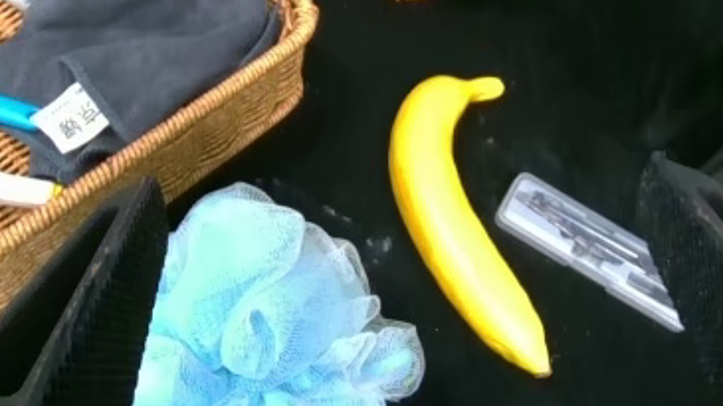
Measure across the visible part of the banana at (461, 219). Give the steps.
Physical span ≈ 15.4 cm
Opposite edges: (437, 78), (482, 340)
Span in pixels = √((482 - 437)² + (340 - 78)²) = 266 px
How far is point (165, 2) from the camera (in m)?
0.333
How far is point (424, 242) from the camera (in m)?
0.344
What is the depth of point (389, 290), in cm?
35.0
